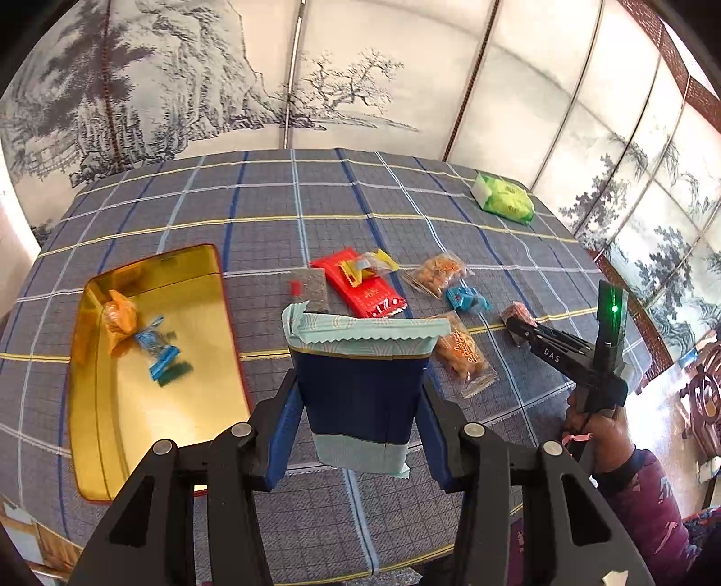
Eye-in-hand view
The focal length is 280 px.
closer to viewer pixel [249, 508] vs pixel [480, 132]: pixel [249, 508]
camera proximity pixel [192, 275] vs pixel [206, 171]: pixel [192, 275]
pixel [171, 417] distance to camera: 195 millimeters
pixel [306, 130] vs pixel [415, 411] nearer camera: pixel [415, 411]
